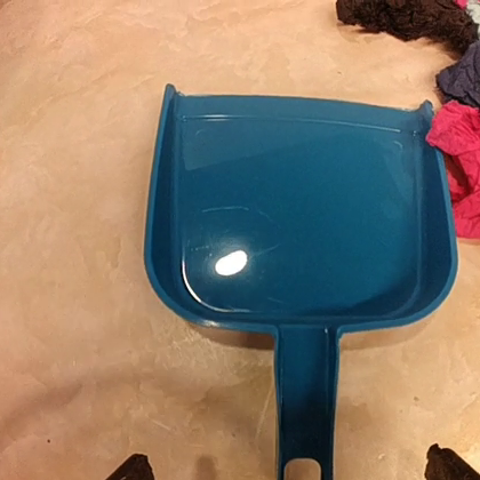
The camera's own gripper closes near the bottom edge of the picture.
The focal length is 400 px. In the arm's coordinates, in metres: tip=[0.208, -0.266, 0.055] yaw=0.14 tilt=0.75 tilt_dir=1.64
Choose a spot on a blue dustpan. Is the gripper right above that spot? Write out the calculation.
Blue dustpan: pixel (300, 228)
Where the gripper would land: (284, 453)
Error right in the picture ≈ 0.008 m
Error up in the picture ≈ 0.086 m
Picture right, in the arm's axes = (cos(yaw), sin(yaw)) = (cos(0.14), sin(0.14)) = (0.990, 0.140)
Picture up, in the arm's axes = (-sin(yaw), cos(yaw)) = (-0.140, 0.990)
Move = error right · picture right + error up · picture up = 0.008 · (0.990, 0.140) + 0.086 · (-0.140, 0.990) = (-0.004, 0.086) m
Target = tip + move = (0.208, -0.266) + (-0.004, 0.086) = (0.204, -0.180) m
Distance to move = √((-0.004)² + 0.086²) = 0.086 m
Lined up (within 0.02 m)? 0.086 ≥ 0.02, so no
